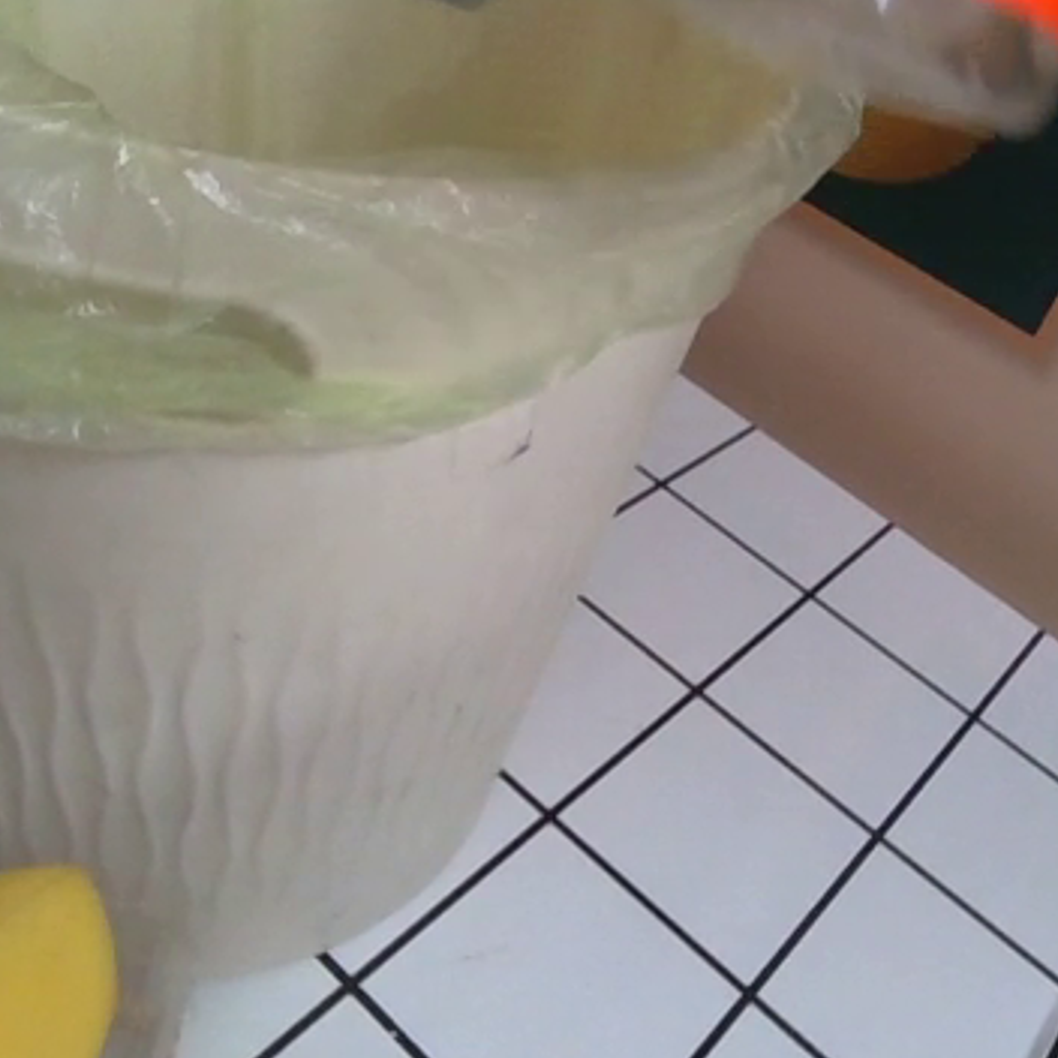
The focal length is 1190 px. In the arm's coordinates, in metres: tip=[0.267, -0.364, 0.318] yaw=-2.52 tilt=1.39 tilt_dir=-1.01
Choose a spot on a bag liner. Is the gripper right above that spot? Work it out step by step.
Bag liner: pixel (169, 217)
Spot straight below the gripper: below the picture
Error right in the picture ≈ -0.077 m
Error up in the picture ≈ 0.113 m
Picture right, in the arm's axes = (cos(yaw), sin(yaw)) = (cos(-2.52), sin(-2.52)) = (-0.813, -0.582)
Picture up, in the arm's axes = (-sin(yaw), cos(yaw)) = (0.582, -0.813)
Move = error right × picture right + error up × picture up = -0.077 × (-0.813, -0.582) + 0.113 × (0.582, -0.813) = (0.128, -0.047) m
Goal = tip + move = (0.267, -0.364) + (0.128, -0.047) = (0.395, -0.411) m
Distance to move = √(0.128² + (-0.047)²) = 0.136 m
Lined up (within 0.02 m)? 0.136 ≥ 0.02, so no
